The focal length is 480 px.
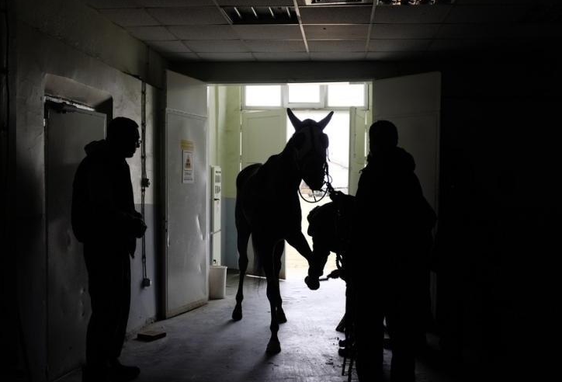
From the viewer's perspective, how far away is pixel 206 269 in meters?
5.89

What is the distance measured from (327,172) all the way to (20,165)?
217 cm

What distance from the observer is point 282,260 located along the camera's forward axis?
24.4ft

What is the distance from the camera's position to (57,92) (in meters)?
3.57

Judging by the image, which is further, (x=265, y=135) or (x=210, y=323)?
(x=265, y=135)

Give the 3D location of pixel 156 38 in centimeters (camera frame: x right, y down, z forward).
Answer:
(-128, -156, 494)

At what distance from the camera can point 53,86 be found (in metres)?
3.46

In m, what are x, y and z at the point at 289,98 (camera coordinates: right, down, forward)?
(0.15, -1.74, 9.02)

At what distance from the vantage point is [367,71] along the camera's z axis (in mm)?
5813

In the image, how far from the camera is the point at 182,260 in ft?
17.7

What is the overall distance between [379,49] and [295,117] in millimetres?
1674

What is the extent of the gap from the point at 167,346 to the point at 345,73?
370 cm

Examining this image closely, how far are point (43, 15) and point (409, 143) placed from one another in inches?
144

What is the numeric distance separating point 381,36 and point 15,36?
3.35m

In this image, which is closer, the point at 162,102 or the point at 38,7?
the point at 38,7

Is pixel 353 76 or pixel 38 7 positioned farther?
pixel 353 76

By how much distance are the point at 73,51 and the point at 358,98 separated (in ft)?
20.7

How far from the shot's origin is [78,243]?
362 centimetres

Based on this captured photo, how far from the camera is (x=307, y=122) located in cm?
392

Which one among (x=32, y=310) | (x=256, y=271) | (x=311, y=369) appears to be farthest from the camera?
(x=256, y=271)

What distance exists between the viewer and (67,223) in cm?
353

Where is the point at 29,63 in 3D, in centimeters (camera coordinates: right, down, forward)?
(-159, -80, 302)

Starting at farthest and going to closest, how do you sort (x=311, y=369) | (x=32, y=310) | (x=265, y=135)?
1. (x=265, y=135)
2. (x=311, y=369)
3. (x=32, y=310)
